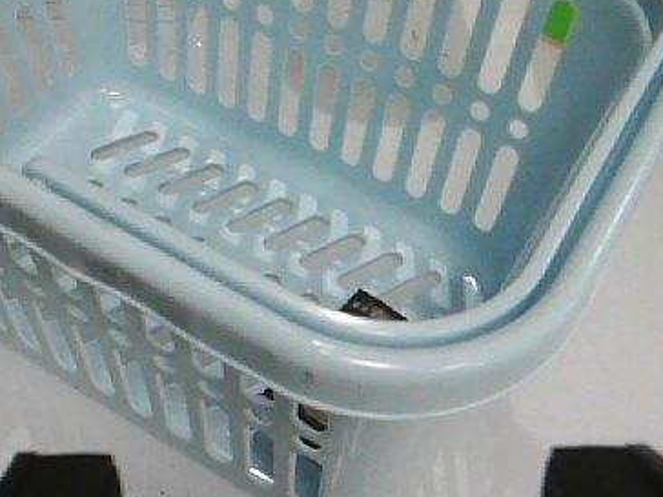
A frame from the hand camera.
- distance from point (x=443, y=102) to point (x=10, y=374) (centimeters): 23.2
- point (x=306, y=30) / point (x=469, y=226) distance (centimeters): 12.3
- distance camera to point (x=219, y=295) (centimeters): 21.1
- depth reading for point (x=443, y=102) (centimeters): 40.8
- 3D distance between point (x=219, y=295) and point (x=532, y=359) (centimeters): 7.9
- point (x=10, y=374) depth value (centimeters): 40.4
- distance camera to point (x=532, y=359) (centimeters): 22.2
